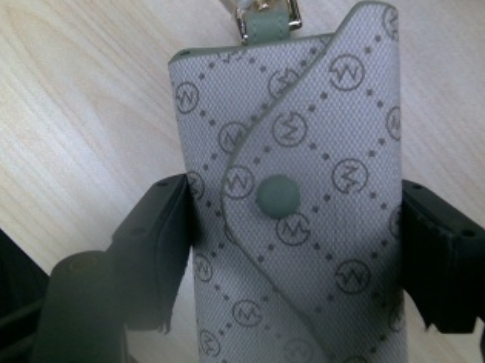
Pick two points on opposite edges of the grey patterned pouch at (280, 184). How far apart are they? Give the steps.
Actual size ≈ 5.1 cm
Endpoints: (191, 187), (399, 181)
Apparent size = √((399 - 191)² + (187 - 181)²) = 208 px
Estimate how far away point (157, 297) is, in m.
0.069
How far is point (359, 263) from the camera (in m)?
0.079
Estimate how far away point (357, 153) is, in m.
0.075
